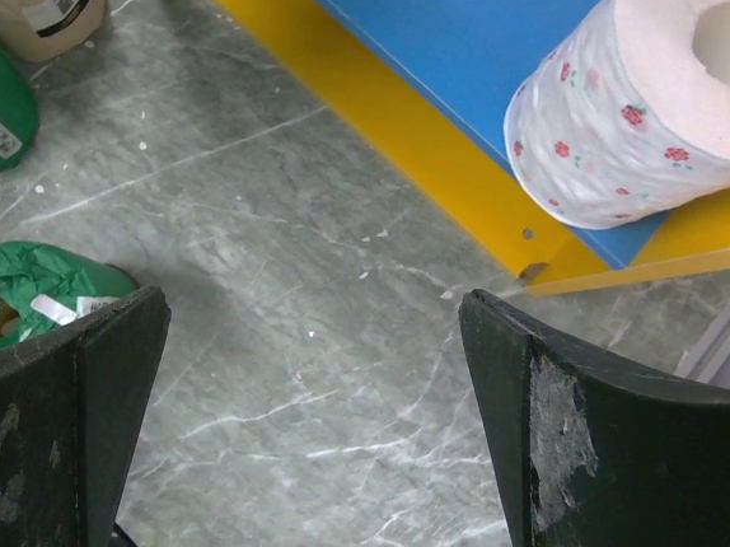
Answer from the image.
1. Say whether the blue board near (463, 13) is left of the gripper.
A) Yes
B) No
B) No
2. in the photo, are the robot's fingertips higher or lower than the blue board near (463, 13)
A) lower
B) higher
A) lower
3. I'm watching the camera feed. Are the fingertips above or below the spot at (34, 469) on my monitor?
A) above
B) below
A) above
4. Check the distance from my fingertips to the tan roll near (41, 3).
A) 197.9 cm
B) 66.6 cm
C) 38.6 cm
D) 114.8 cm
C) 38.6 cm
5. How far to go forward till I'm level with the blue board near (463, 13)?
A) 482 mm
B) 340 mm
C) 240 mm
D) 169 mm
C) 240 mm
